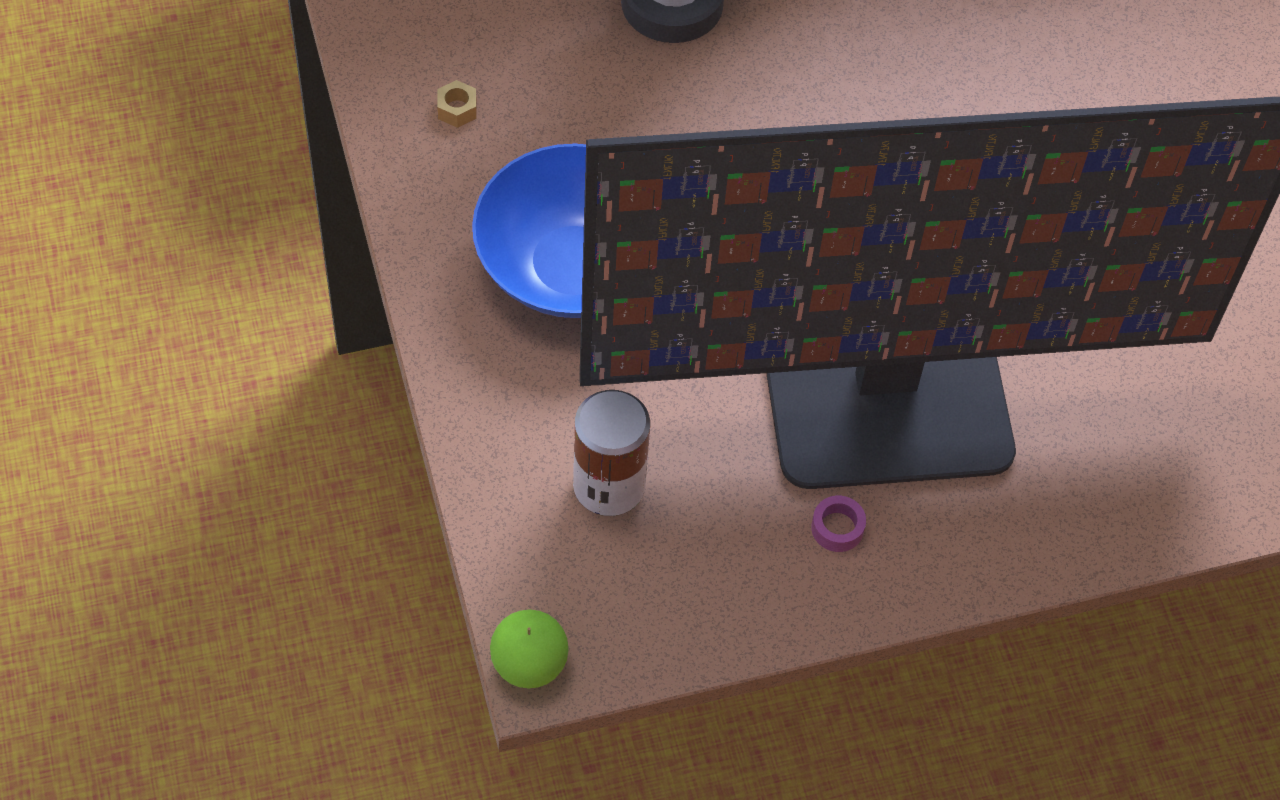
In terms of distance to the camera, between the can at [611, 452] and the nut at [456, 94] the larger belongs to the nut.
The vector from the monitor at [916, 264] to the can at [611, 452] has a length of 1 foot.
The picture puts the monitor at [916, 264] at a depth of 7 feet.
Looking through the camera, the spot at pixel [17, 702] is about 10 feet away.
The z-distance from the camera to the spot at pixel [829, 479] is 7 feet.
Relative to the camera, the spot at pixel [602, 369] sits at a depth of 7 feet.
